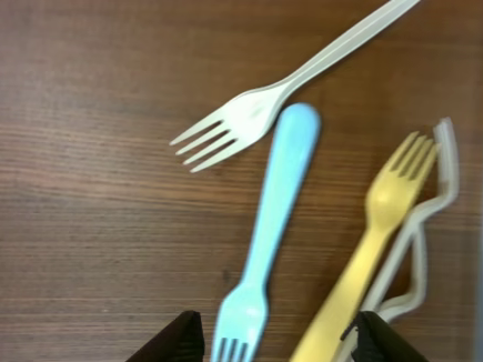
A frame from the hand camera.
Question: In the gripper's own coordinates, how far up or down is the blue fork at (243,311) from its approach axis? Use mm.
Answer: The up/down offset of the blue fork at (243,311) from the tool axis, in the end effector's frame, is 71mm down.

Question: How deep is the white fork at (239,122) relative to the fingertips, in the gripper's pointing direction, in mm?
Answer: About 128mm.

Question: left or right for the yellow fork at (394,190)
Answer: right

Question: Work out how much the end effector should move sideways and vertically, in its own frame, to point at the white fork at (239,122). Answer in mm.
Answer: The in-plane displacement from the gripper axis to the white fork at (239,122) amounts to 23mm to the left and 23mm up.

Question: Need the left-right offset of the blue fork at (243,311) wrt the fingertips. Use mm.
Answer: 20mm to the left, approximately.

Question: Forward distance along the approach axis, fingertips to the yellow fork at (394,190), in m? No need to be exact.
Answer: It's 0.12m.

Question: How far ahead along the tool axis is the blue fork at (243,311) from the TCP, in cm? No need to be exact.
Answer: 8cm in the pointing direction.

